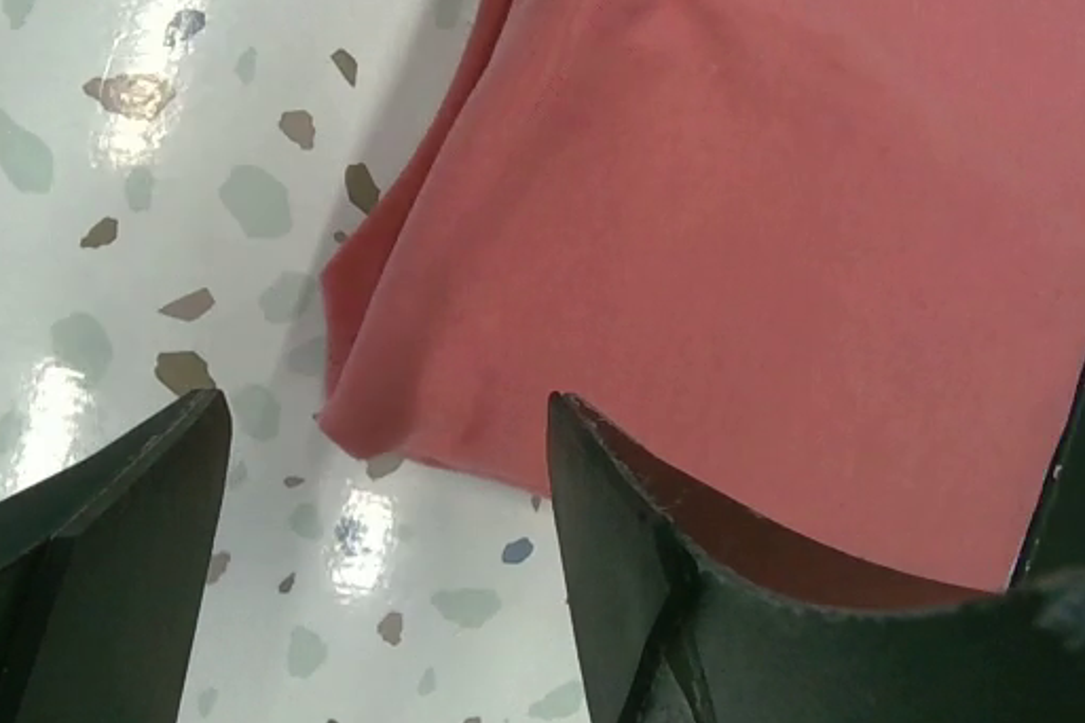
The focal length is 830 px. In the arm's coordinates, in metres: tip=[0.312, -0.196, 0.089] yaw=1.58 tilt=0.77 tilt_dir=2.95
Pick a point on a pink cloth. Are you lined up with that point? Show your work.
Pink cloth: at (701, 235)
Going straight down, the gripper lands at: (354, 358)
Error right in the picture ≈ 0.094 m
Error up in the picture ≈ 0.028 m
Picture right, in the arm's axes = (cos(yaw), sin(yaw)) = (cos(1.58), sin(1.58)) = (-0.009, 1.000)
Picture up, in the arm's axes = (-sin(yaw), cos(yaw)) = (-1.000, -0.009)
Move = error right × picture right + error up × picture up = 0.094 × (-0.009, 1.000) + 0.028 × (-1.000, -0.009) = (-0.029, 0.094) m
Target = tip + move = (0.312, -0.196) + (-0.029, 0.094) = (0.283, -0.102) m
Distance to move = √((-0.029)² + 0.094²) = 0.098 m
Lined up (within 0.02 m)? 0.098 ≥ 0.02, so no
